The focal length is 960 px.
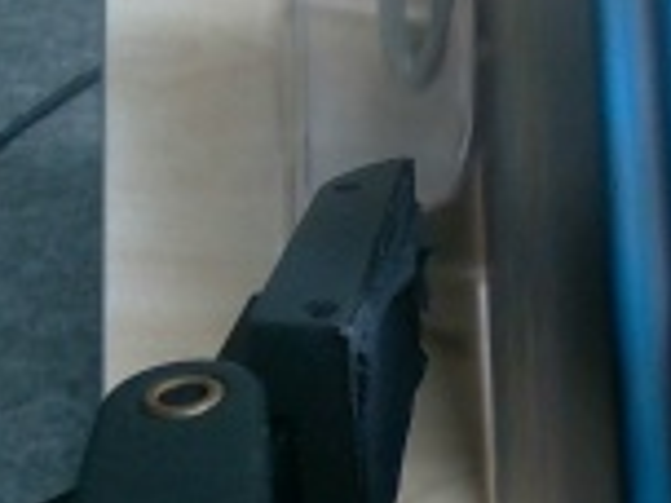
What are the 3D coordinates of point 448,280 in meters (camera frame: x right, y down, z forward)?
(0.043, 0.011, 0.354)

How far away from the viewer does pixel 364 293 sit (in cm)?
8.4

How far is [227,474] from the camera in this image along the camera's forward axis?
66mm

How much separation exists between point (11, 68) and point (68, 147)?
9.1 centimetres

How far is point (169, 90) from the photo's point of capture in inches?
13.21

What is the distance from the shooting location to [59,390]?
3.074 feet

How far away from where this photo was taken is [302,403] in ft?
0.264

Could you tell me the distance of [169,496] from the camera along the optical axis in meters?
0.064

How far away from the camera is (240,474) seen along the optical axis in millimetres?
66

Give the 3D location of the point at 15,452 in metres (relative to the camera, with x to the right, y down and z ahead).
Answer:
(-0.277, 0.178, 0.919)

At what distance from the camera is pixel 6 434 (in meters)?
0.919

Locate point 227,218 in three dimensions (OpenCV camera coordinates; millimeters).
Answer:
(-34, -11, 334)

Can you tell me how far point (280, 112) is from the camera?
0.346 metres
